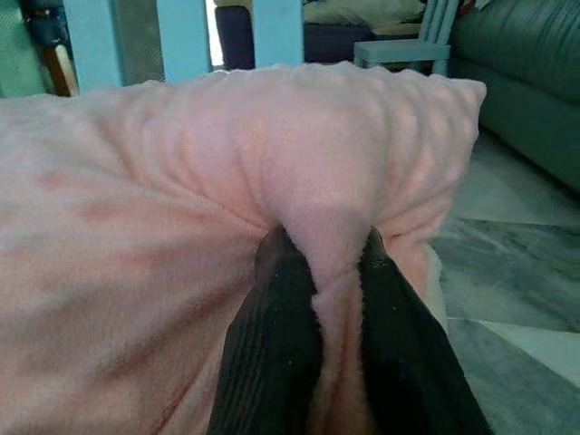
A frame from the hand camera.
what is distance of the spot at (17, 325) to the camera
Roughly 3.0 inches.
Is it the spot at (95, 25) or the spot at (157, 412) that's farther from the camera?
The spot at (95, 25).
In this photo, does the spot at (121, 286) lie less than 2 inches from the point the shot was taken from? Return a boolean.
False
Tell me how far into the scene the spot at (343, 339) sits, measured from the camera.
Roughly 2.4 inches.
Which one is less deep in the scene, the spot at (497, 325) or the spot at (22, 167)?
The spot at (22, 167).
